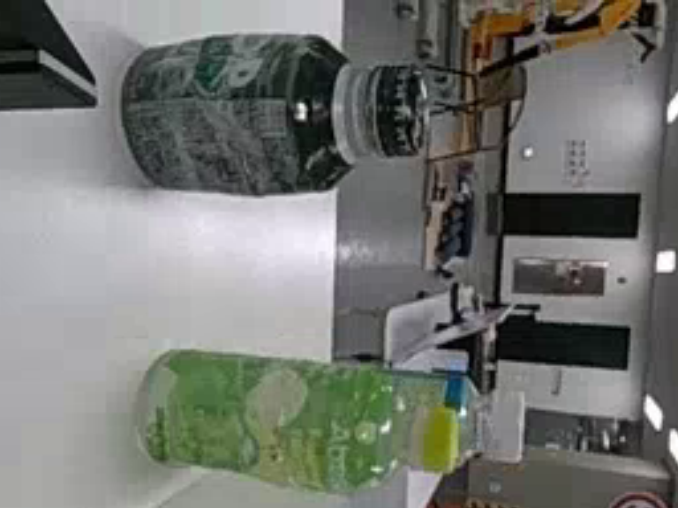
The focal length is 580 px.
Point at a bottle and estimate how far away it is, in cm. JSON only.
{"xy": [255, 117], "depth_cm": 23.3}
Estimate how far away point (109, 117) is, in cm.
25.3
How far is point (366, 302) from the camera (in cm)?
375.6
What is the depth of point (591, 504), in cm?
788.0
